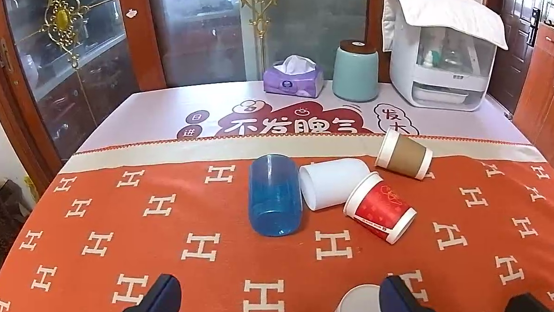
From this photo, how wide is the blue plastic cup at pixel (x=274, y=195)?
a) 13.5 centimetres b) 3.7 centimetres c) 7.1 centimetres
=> c) 7.1 centimetres
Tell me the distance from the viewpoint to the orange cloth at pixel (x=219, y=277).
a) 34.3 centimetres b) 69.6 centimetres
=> a) 34.3 centimetres
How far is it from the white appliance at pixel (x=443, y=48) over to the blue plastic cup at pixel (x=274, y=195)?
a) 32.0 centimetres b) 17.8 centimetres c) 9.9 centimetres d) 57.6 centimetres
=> d) 57.6 centimetres
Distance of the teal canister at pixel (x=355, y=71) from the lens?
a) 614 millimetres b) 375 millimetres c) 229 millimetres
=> a) 614 millimetres
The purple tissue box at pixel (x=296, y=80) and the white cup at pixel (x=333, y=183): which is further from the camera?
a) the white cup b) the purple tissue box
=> b) the purple tissue box
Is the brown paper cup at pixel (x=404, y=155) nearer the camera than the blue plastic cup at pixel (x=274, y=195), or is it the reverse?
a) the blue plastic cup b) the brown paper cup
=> a) the blue plastic cup
